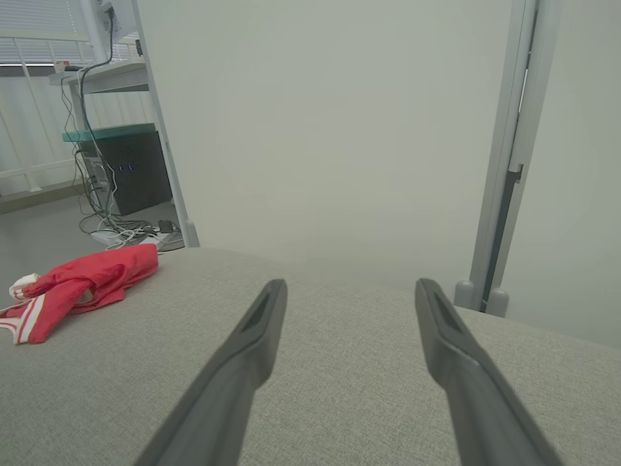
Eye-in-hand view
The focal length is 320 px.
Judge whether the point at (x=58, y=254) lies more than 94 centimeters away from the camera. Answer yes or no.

Yes

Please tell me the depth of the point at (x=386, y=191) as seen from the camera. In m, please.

0.734 meters

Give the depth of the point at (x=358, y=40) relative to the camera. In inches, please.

26.0 inches

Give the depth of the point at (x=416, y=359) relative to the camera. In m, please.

0.308 meters

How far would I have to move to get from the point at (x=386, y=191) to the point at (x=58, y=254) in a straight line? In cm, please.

170.8 centimeters

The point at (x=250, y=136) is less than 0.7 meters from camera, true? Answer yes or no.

No

